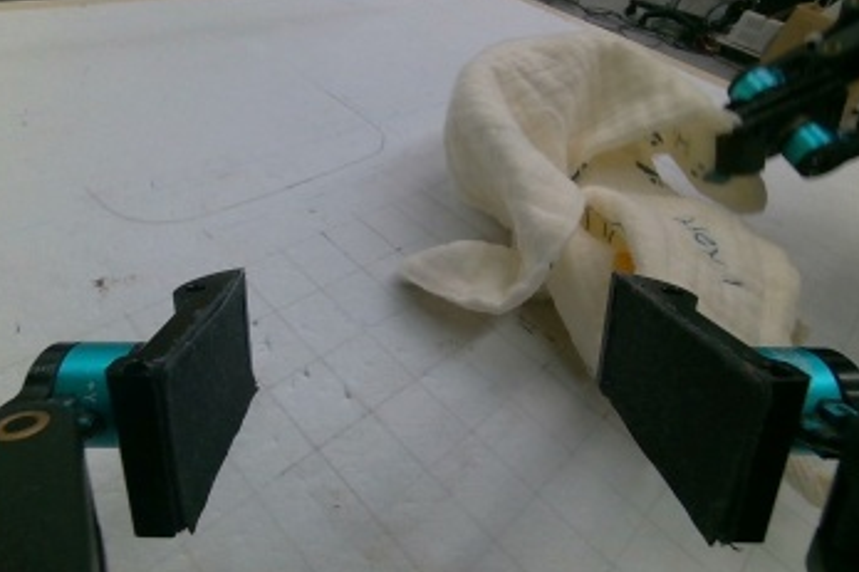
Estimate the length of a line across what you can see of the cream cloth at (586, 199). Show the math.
Physical size ≈ 12.0 cm
Edge pixels: (449, 160), (786, 258)
Apparent size = sqrt((786 - 449)^2 + (258 - 160)^2) = 351 px
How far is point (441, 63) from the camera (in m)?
0.374
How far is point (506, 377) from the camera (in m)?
0.178
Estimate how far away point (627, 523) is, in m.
0.147
